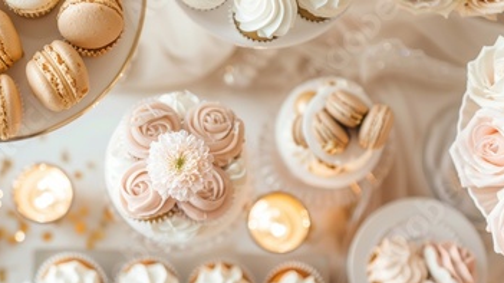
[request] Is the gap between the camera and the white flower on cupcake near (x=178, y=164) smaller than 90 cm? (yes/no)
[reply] yes
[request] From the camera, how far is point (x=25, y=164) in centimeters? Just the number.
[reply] 88.9
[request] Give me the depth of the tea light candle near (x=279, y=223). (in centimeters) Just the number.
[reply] 88.1
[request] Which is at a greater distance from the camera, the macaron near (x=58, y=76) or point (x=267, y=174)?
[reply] point (x=267, y=174)
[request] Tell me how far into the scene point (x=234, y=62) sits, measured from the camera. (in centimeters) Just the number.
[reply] 91.4
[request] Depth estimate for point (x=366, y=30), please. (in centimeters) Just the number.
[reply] 92.4
